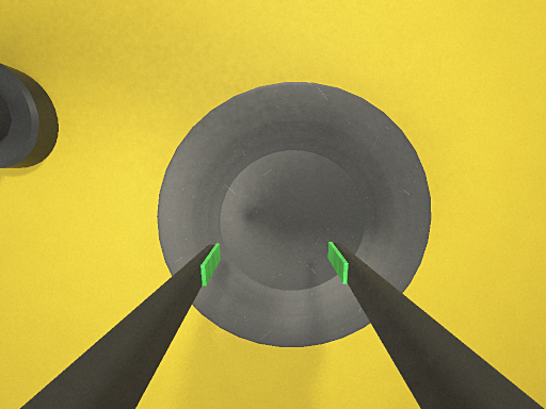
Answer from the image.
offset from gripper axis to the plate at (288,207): right: 1.5 centimeters / up: 1.3 centimeters
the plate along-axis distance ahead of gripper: 7.6 centimeters
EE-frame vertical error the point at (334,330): down: 11.2 centimeters
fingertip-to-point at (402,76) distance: 19.5 centimeters
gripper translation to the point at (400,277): right: 12.3 centimeters / down: 5.4 centimeters / forward: 6.1 centimeters
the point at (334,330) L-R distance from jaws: right: 6.2 centimeters
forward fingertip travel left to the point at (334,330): 5.9 centimeters
